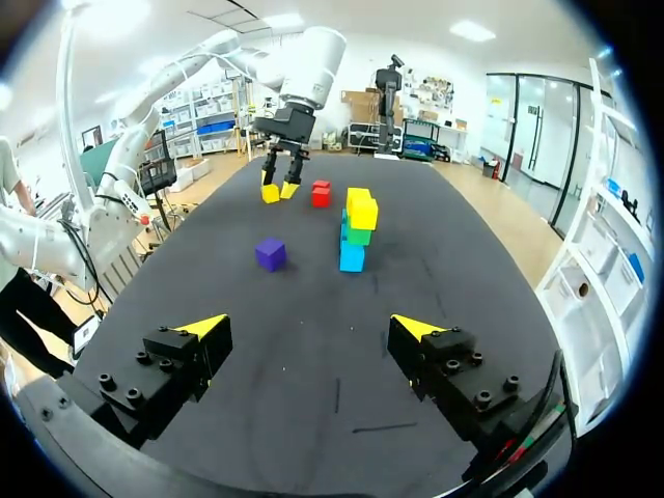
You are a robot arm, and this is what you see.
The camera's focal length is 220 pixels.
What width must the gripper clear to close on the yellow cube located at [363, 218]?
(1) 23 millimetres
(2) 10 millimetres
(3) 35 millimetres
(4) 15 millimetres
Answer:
3
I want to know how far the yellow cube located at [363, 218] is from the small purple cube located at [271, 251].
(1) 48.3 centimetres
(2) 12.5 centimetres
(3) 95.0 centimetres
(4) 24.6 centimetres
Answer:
2
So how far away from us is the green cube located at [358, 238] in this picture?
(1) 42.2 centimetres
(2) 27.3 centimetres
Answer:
2
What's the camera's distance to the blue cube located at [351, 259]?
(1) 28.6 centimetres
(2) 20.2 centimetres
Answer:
1
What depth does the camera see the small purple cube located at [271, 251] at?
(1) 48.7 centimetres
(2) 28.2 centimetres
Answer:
2
